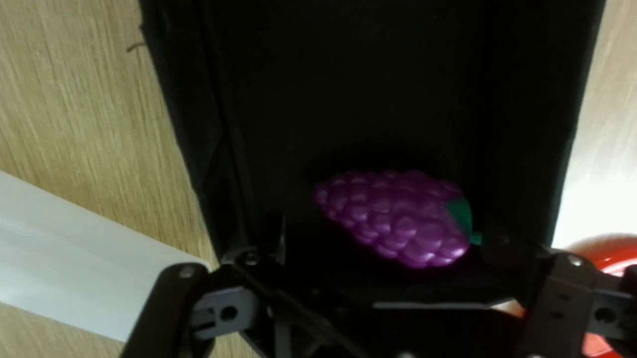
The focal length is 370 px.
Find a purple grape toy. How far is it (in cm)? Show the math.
Position in the image: (388, 205)
Edge pixels: (392, 170), (392, 258)
Apparent span = 258 − 170 = 88 px
Real span ≈ 4.3 cm
Depth = focal length × real span ÷ apparent span = 370 × 4.3 ÷ 88 = 18.1 cm
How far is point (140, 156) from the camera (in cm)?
18.8
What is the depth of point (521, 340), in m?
0.074
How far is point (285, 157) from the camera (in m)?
0.194
